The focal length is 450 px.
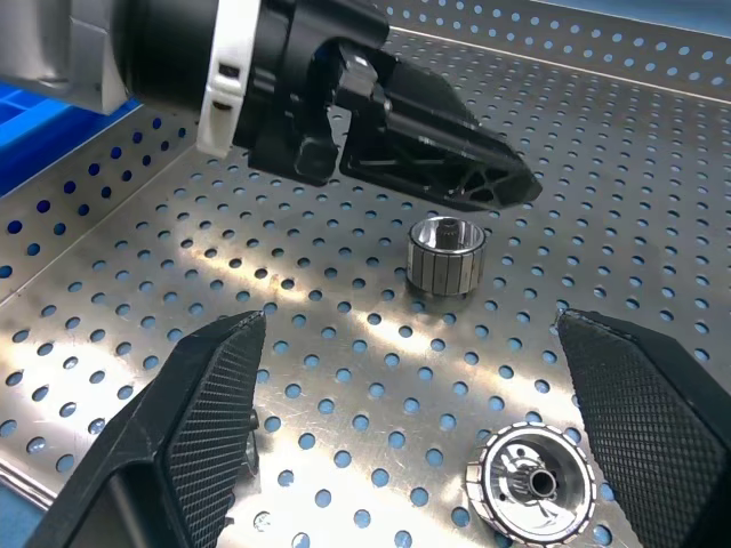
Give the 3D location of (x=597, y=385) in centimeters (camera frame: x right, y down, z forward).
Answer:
(4.6, 2.2, 8.8)

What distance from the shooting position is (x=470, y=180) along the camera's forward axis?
15.3 cm

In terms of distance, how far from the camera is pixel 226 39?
0.388 feet

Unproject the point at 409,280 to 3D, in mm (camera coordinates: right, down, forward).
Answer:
(26, 4, 238)

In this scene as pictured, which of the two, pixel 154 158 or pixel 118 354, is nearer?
pixel 118 354

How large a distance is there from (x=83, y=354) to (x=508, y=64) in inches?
15.05

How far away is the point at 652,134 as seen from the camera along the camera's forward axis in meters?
0.337

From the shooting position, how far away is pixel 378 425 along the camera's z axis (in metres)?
0.189

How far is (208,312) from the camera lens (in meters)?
0.220

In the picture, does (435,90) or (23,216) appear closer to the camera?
(435,90)

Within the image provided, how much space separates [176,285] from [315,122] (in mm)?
132

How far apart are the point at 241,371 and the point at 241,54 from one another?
8.5 cm

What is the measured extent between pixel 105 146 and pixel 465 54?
30.5 cm

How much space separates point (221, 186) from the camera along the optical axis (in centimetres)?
27.7

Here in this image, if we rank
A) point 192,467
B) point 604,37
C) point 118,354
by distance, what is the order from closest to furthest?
point 192,467 < point 118,354 < point 604,37

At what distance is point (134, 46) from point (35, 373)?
6.04 inches

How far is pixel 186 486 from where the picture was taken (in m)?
0.063

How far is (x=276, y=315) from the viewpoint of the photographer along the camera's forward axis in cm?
22.0

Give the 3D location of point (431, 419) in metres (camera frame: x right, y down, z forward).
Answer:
(0.030, 0.062, 0.192)

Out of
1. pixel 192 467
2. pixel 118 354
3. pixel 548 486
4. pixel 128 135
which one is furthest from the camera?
pixel 128 135

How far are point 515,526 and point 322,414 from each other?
8.3 centimetres

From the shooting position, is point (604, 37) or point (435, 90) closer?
point (435, 90)

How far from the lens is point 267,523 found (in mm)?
164
